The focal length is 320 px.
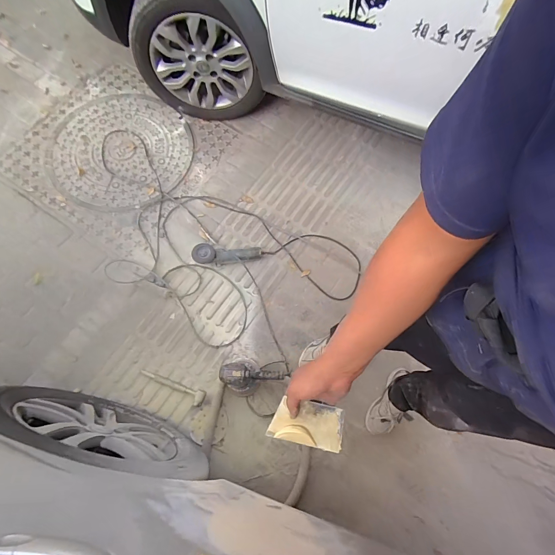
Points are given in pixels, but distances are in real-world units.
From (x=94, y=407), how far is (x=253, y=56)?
1.490 m

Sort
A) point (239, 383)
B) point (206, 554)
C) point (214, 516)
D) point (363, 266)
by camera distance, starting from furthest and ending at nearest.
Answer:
1. point (363, 266)
2. point (239, 383)
3. point (214, 516)
4. point (206, 554)

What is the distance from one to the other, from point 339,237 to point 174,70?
109.5 centimetres

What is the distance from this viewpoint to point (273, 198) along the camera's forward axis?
5.137ft

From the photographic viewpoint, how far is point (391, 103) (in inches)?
45.75

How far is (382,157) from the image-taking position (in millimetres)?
1695

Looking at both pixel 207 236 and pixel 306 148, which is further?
pixel 306 148

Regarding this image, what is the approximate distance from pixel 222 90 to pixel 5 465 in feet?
5.435

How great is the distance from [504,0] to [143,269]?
1.476 meters

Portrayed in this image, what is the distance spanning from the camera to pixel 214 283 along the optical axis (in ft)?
4.632

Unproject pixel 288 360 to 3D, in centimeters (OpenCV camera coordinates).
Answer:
(4.6, 34.0, 131.7)

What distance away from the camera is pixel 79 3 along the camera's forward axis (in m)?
1.529

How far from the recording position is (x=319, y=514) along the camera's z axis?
1131 mm

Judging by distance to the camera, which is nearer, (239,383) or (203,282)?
(239,383)

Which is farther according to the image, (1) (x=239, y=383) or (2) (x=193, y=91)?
(2) (x=193, y=91)

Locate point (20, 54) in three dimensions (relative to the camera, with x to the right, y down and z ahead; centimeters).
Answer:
(-153.7, -133.5, 192.5)

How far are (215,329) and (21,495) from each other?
0.908 meters

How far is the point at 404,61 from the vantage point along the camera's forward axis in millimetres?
1023

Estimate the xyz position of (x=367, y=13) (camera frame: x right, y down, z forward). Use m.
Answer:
(0.273, -0.799, 0.971)

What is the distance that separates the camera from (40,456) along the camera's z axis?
21.52 inches

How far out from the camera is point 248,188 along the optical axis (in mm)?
1595

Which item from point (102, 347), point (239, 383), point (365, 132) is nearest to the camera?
point (239, 383)

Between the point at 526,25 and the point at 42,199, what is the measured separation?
72.28 inches
